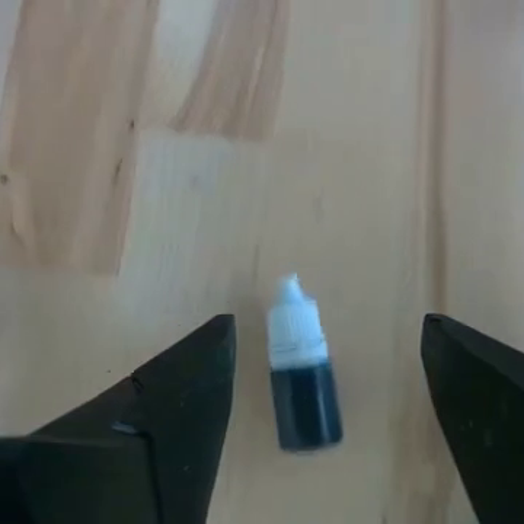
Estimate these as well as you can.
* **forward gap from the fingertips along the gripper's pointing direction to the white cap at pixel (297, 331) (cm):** 2.0
